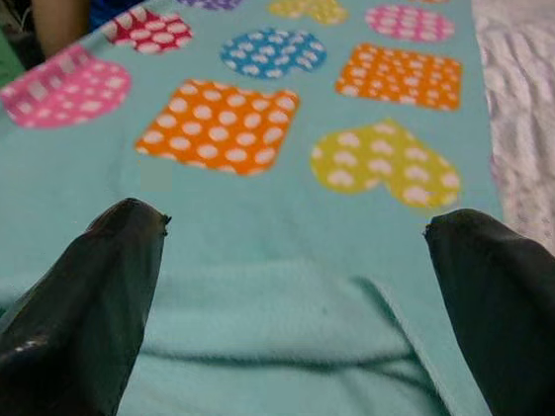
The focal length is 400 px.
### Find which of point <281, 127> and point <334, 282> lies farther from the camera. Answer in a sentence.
Point <281, 127> is further.

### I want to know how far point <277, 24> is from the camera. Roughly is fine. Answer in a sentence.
The camera is 571 millimeters from point <277, 24>.

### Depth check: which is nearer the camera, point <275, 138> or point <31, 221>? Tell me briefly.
Looks like point <31, 221>.

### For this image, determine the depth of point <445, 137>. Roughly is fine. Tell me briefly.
Somewhere near 391 millimeters.

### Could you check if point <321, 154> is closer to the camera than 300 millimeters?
no

